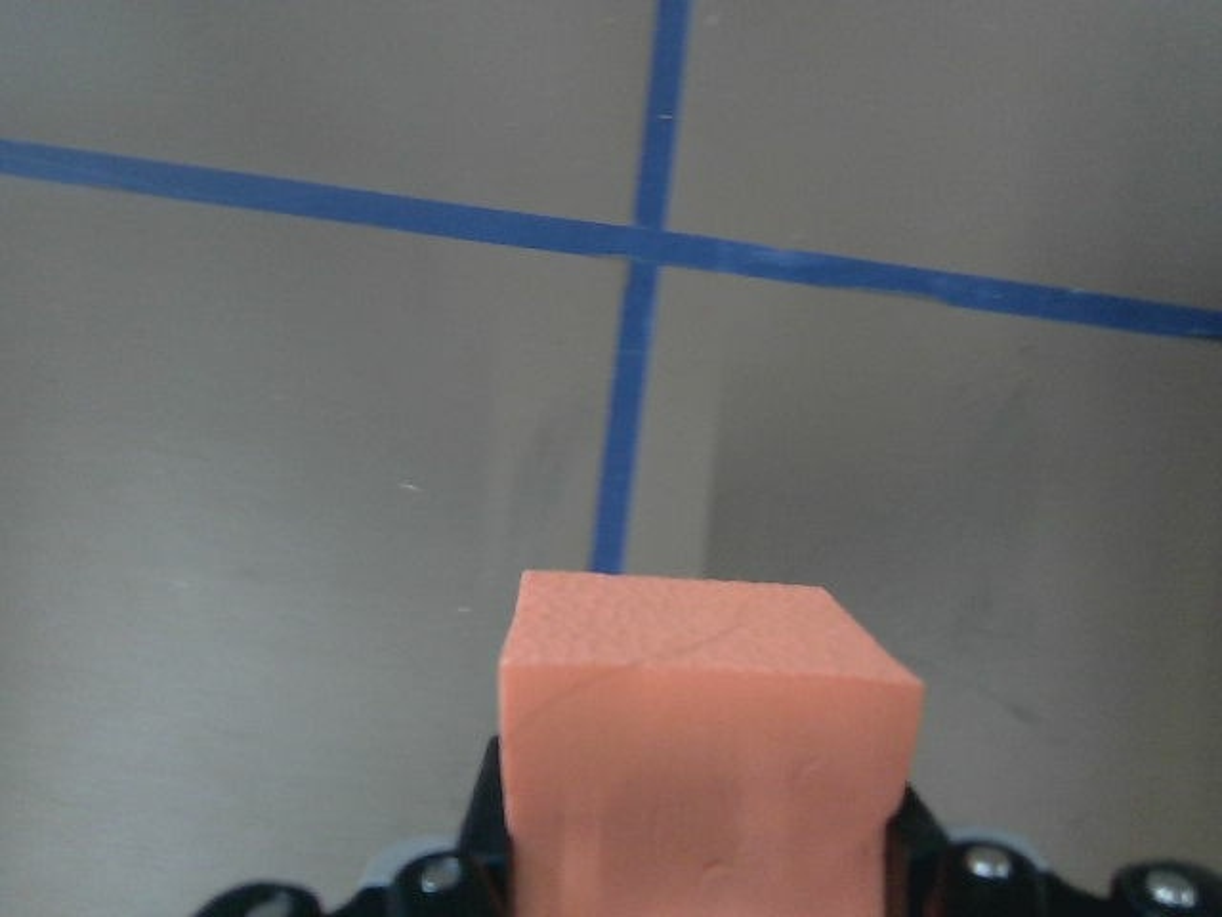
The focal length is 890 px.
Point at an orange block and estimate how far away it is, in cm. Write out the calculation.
Position in the image: (711, 736)
Edge pixels: (503, 744), (913, 744)
Size in the image = 913 - 503 = 410 px
Physical size ≈ 5.7 cm
Depth = focal length × physical size / size in the image = 890 × 5.7 / 410 = 12.4 cm
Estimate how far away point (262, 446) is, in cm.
25.7
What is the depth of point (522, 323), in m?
0.258
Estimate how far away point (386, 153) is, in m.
0.255
